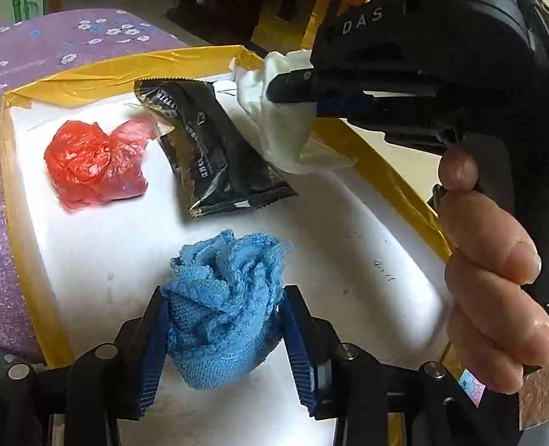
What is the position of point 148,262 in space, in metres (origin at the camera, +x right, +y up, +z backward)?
(-0.069, -0.022, -0.157)

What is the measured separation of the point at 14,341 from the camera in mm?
105

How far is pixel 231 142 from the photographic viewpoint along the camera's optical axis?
0.192 meters

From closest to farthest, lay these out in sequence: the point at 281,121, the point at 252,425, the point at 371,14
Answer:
1. the point at 371,14
2. the point at 252,425
3. the point at 281,121

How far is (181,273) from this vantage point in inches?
4.09

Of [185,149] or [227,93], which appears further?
[227,93]

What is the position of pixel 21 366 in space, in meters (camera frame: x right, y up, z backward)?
(-0.069, -0.042, -0.056)

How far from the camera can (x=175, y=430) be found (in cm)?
11.2

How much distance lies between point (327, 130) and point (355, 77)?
0.401ft

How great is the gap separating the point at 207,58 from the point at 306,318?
10.08 inches

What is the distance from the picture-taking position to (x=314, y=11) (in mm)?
1560

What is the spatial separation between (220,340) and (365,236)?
0.151 metres

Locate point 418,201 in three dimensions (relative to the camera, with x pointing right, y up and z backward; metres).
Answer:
(0.105, 0.015, -0.203)

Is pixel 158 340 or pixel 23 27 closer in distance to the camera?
pixel 158 340

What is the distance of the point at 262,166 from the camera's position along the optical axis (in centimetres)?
19.6

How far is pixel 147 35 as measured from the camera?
353mm

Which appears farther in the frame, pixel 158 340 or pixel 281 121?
pixel 281 121

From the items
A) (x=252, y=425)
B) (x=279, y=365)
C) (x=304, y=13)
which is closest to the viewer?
(x=252, y=425)

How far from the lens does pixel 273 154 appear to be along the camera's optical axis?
0.176m

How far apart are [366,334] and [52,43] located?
0.502 m

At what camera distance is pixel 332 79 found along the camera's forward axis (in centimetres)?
12.9

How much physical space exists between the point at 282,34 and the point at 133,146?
200.7 centimetres

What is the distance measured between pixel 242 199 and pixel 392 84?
0.108m
